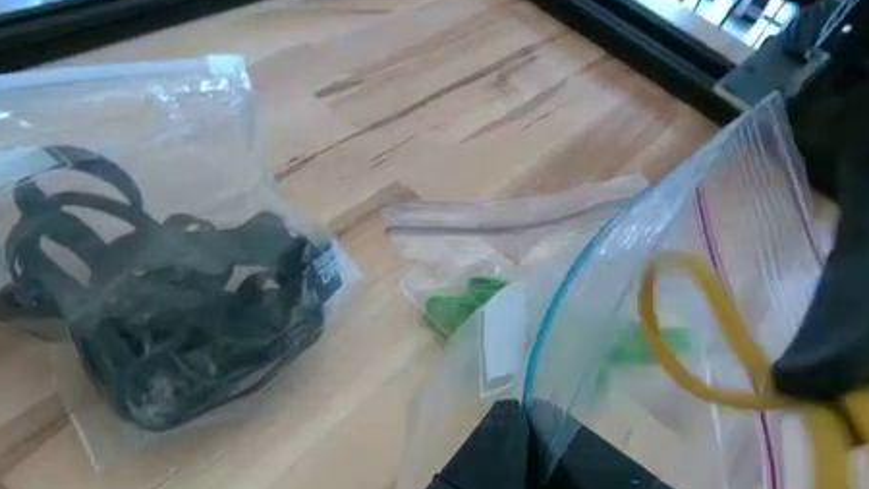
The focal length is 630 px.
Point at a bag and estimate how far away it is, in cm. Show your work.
Position in the image: (82, 200)
Endpoints: (23, 75), (207, 413)
Apparent size = √((207 − 23)² + (413 − 75)²) = 385 px
Physical size ≈ 14.6 cm
Depth = focal length × physical size / apparent size = 630 × 14.6 / 385 = 23.9 cm
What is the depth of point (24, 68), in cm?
34.3
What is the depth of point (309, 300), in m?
0.26
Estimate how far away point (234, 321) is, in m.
0.23
